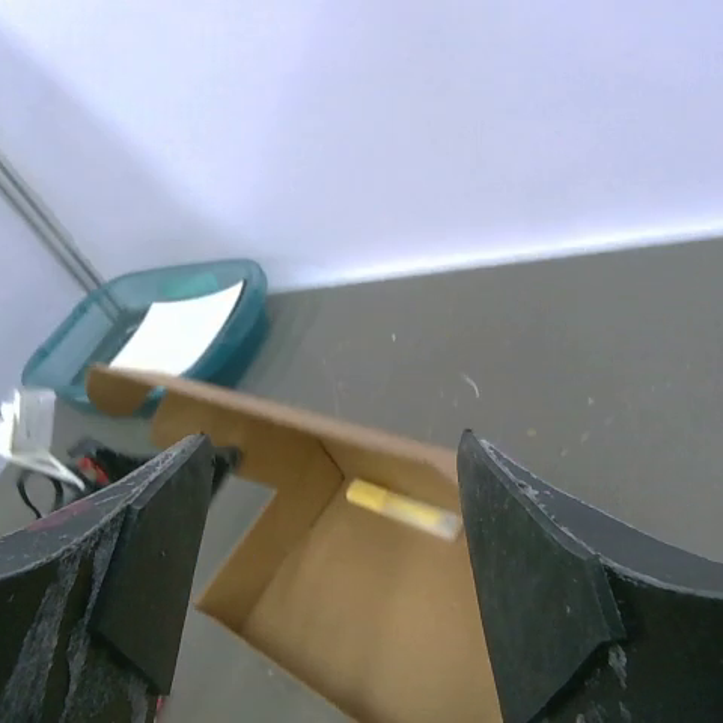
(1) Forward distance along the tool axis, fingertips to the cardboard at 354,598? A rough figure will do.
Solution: 9 cm.
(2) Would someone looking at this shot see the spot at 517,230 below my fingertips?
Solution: No.
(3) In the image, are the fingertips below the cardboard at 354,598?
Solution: No.
